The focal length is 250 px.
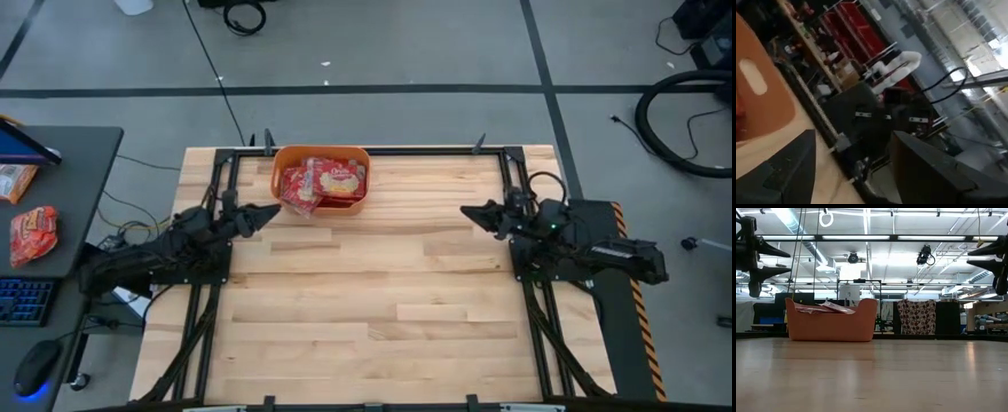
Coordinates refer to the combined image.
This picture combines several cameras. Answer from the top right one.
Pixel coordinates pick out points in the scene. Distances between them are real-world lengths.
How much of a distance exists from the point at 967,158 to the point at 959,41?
2217 mm

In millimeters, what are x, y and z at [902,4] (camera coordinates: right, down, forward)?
(553, -1857, 4907)

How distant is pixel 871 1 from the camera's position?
4930 millimetres

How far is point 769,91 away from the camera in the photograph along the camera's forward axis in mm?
333

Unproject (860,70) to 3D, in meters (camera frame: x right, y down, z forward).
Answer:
(-0.157, -0.405, 3.288)

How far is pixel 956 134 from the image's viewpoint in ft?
17.04

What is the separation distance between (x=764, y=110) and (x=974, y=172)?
0.31m

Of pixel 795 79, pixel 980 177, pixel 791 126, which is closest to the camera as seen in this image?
pixel 980 177

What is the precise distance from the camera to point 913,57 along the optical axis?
2.79 meters

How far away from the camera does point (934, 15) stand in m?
4.65

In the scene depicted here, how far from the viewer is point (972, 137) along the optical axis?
5205 millimetres

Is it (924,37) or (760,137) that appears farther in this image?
(924,37)

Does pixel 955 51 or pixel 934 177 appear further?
pixel 955 51

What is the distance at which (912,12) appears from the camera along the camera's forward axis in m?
4.84

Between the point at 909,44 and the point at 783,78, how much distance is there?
14.382ft

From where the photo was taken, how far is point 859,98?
2.46 meters

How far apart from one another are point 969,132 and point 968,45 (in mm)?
1681

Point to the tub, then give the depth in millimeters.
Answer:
(768,103), 330 millimeters
